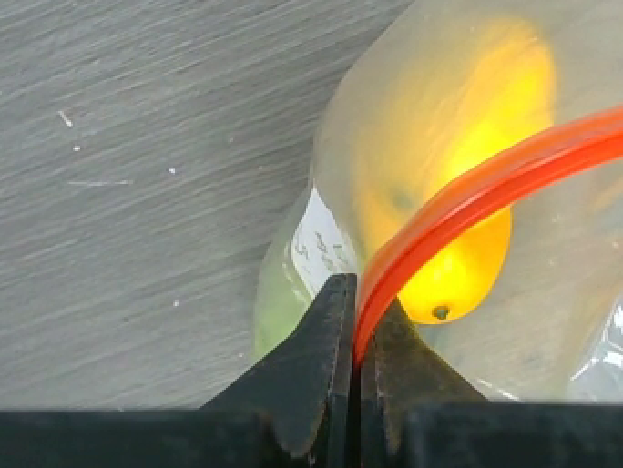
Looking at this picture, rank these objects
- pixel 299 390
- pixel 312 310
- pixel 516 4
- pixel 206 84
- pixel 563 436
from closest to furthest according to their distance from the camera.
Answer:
pixel 563 436
pixel 299 390
pixel 312 310
pixel 516 4
pixel 206 84

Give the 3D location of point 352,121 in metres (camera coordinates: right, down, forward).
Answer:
(0.022, -0.060, 0.375)

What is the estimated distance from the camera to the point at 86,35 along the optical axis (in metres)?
0.401

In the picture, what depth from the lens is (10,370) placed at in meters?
0.421

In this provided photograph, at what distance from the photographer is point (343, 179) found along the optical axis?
0.374 m

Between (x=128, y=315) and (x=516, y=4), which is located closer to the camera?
(x=516, y=4)

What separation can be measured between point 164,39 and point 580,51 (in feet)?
0.731

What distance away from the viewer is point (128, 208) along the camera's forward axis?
1.325 feet

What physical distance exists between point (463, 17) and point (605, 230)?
134mm

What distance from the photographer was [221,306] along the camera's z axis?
1.312 feet

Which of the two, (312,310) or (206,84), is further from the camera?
(206,84)

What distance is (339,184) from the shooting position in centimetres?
37.5

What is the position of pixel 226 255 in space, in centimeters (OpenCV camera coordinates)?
(-4.6, 1.2, 39.7)

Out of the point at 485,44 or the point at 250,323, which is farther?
the point at 250,323

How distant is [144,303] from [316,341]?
0.313 meters

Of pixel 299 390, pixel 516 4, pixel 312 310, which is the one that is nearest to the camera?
pixel 299 390

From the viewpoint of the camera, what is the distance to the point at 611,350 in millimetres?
366

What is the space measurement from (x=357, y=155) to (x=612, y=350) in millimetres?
168

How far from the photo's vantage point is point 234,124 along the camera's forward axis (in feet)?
1.285

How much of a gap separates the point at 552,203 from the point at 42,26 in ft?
0.968

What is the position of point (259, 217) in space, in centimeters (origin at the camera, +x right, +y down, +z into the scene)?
(-2.8, -0.9, 39.3)

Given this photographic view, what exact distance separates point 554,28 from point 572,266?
0.125 m

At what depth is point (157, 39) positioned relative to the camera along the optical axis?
0.395 m
